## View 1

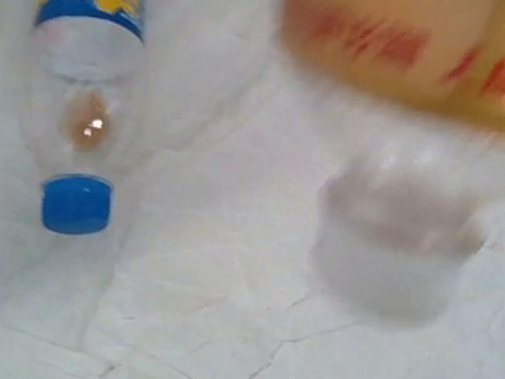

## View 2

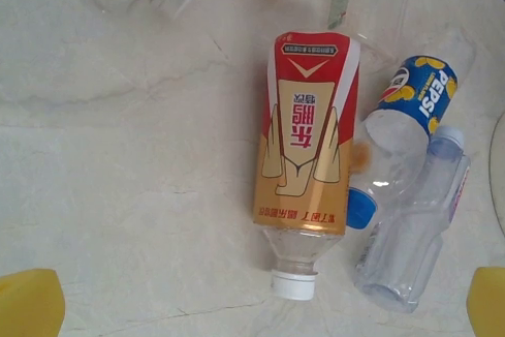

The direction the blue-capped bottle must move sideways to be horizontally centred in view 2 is left.
